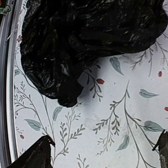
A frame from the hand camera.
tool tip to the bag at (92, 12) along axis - 9.7 centimeters
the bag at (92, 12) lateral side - left
